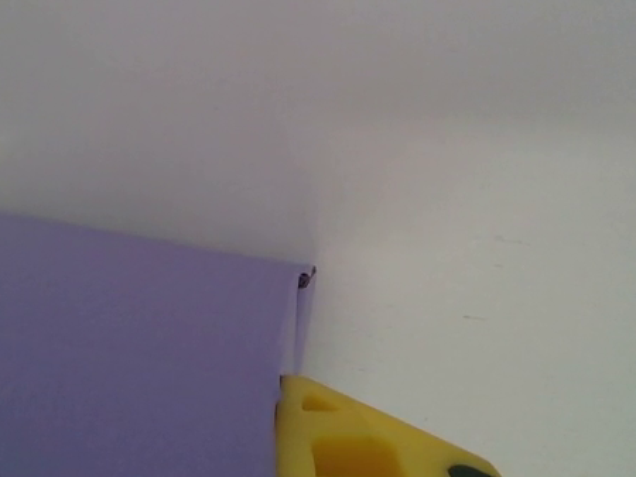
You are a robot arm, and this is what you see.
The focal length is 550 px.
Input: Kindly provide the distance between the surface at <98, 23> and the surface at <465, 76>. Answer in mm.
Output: 154 millimetres
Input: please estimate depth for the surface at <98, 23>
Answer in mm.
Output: 221 millimetres
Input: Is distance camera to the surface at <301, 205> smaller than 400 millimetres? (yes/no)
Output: yes
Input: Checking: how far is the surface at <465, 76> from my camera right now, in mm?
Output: 221 millimetres
